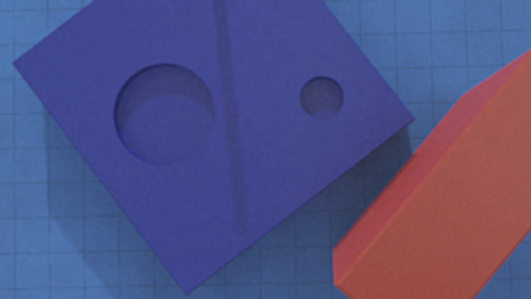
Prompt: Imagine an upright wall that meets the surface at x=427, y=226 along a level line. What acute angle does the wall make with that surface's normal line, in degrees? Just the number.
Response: 0

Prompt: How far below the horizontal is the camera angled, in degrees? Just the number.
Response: 84

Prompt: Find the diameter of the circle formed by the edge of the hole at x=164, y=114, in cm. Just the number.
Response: 3

